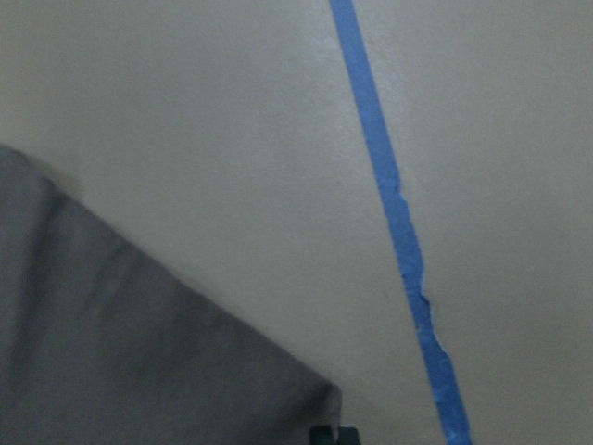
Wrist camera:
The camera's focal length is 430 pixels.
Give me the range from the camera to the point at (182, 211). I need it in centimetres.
18.7 centimetres.
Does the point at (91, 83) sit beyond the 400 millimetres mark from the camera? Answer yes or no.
No.
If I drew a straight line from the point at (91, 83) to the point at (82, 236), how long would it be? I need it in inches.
2.9 inches.
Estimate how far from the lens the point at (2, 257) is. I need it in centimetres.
18.4 centimetres.
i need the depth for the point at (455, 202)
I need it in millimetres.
175 millimetres.
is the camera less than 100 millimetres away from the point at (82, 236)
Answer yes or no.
No.
